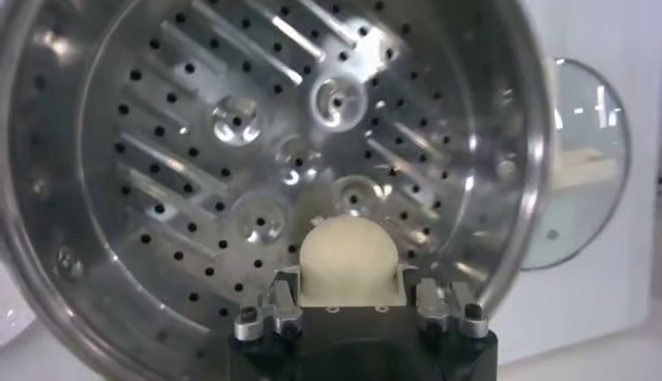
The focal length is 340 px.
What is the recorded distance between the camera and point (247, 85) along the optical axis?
0.769ft

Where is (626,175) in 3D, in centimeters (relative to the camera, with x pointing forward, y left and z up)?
(50.3, -43.7, 3.2)

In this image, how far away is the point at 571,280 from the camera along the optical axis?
508 mm

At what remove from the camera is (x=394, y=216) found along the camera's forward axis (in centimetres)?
27.4

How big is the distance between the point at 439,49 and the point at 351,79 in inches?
2.83

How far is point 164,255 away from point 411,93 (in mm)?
217

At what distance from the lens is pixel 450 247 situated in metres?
0.279

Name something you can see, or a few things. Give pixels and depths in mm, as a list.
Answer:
- baozi (348, 259): 221 mm
- tray (187, 155): 234 mm

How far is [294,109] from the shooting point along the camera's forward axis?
0.245 metres

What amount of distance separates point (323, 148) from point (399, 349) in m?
0.157

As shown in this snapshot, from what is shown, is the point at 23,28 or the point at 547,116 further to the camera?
the point at 547,116

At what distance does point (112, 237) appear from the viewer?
0.752 ft

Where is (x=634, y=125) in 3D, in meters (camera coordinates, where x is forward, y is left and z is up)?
(0.494, -0.440, 0.104)

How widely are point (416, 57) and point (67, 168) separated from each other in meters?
0.246

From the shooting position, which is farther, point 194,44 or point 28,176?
point 194,44

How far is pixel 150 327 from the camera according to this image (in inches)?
9.02

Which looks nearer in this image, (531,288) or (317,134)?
(317,134)

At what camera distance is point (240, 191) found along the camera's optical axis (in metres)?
0.246
